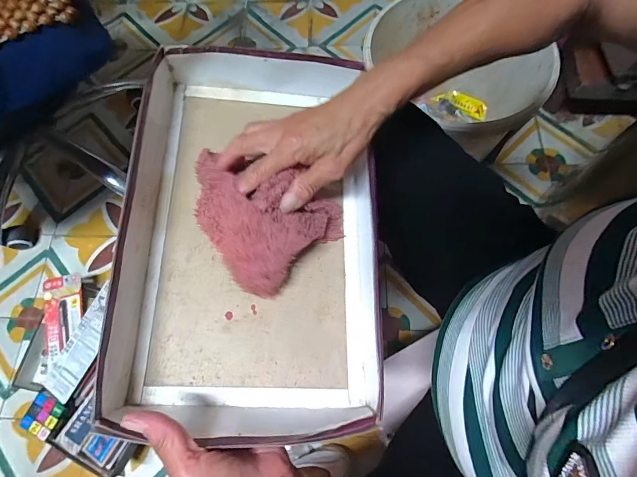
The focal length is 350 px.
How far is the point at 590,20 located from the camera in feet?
0.92

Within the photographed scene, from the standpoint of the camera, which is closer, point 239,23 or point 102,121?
point 102,121

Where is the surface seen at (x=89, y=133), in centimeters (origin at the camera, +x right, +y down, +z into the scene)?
(-64.0, -29.3, 95.4)

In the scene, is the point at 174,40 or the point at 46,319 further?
the point at 174,40

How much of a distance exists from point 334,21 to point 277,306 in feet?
3.33

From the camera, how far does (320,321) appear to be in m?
0.33

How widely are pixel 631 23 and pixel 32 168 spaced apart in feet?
3.95

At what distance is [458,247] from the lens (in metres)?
0.57

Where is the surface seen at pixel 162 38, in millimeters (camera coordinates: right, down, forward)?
(-493, -629, 1077)

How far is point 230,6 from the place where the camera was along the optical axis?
1091 millimetres

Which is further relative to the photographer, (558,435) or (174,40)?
(174,40)

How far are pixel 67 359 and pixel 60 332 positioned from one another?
9.9 cm

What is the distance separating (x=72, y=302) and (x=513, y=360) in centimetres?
82.2

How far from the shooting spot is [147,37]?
1081 mm

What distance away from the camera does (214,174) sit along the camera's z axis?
33.2 centimetres

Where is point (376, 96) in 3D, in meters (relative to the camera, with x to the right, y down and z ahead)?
(0.047, -0.116, 0.287)

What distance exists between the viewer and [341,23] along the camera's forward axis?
40.54 inches

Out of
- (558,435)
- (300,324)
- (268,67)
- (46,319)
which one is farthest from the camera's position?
(46,319)

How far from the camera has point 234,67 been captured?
0.37 m

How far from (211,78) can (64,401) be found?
63.1 cm

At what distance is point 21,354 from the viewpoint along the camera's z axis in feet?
2.51

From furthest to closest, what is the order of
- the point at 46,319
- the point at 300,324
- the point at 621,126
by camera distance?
1. the point at 621,126
2. the point at 46,319
3. the point at 300,324

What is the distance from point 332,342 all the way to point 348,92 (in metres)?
0.22
